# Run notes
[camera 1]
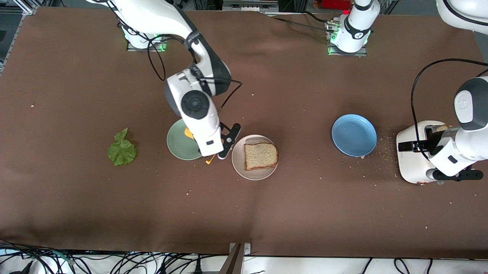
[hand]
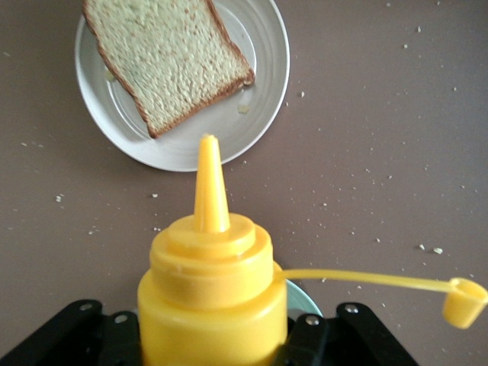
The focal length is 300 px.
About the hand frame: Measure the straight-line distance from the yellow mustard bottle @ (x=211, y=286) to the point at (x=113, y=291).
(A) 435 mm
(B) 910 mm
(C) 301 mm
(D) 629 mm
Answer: (C)
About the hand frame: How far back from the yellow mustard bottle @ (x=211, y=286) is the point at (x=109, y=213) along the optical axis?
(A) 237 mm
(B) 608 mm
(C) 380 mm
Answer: (A)
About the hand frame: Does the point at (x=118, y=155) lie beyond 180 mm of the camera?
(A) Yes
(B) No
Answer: (A)
